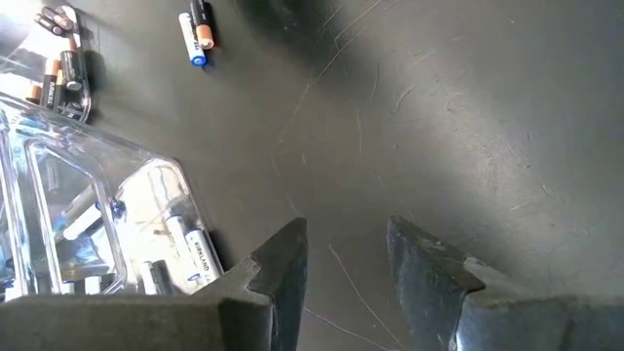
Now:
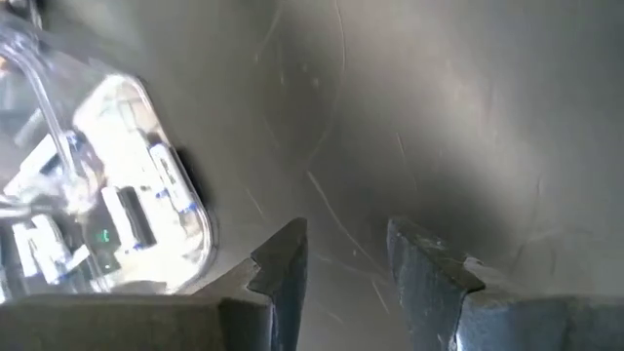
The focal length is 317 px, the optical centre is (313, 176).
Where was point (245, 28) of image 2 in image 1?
[273, 123]
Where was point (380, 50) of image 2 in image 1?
[397, 147]
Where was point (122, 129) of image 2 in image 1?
[158, 209]
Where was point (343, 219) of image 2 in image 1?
[368, 306]
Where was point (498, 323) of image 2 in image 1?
on the gripper
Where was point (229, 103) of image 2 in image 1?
[258, 190]
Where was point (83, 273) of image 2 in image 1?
hidden
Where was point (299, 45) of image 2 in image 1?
[323, 140]
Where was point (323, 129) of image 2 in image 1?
[346, 217]
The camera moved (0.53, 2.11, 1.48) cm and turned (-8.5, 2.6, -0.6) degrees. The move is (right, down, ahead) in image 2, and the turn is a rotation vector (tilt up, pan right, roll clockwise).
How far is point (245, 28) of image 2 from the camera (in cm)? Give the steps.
Match in image 1: (273, 123)
Lens distortion: small
With the camera's turn undone = (273, 123) rotated by (8.5, -2.6, 0.6) degrees = (257, 72)
Disparity in y = 72 − 28 = 44 px
Pixels from centre = 72 − 176 = -104 px
Depth = (focal length × move down − pixels from centre × move ahead) / disparity = (317 × 2.11 − (-104) × 1.48) / 44 = (668.87 − (-153.92)) / 44 = 822.79 / 44 = 18.7 cm
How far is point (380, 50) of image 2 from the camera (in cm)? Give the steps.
Match in image 1: (397, 147)
Lens distortion: small
With the camera's turn undone = (397, 147) rotated by (8.5, -2.6, 0.6) degrees = (384, 100)
Disparity in y = 100 − 50 = 50 px
Pixels from centre = 100 − 176 = -76 px
Depth = (focal length × move down − pixels from centre × move ahead) / disparity = (317 × 2.11 − (-76) × 1.48) / 50 = (668.87 − (-112.48)) / 50 = 781.35 / 50 = 15.6 cm
